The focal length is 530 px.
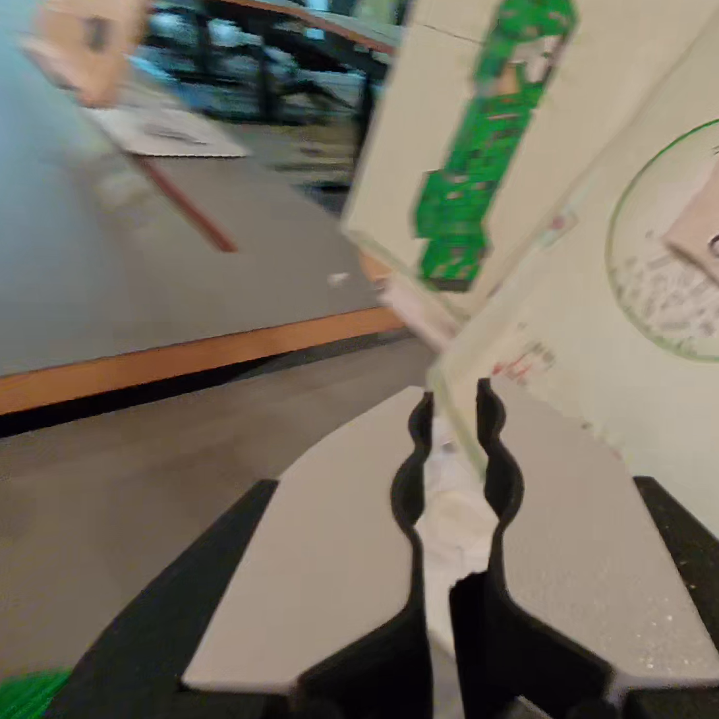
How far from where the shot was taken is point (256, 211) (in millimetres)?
748

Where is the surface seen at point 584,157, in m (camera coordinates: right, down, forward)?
(0.110, -0.093, 0.247)

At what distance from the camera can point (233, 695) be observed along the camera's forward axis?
0.202ft

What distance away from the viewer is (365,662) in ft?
0.209

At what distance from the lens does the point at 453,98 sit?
321 mm

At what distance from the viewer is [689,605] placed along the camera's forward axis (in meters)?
0.060

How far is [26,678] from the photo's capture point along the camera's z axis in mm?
290

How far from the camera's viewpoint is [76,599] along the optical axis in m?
0.338

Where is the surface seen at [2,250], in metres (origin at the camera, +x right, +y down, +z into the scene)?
(-0.307, -0.089, 0.583)

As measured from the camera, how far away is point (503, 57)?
29.3cm

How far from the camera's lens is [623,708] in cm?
5.2

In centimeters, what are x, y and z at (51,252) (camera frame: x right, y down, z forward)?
(-27.1, -9.0, 59.1)
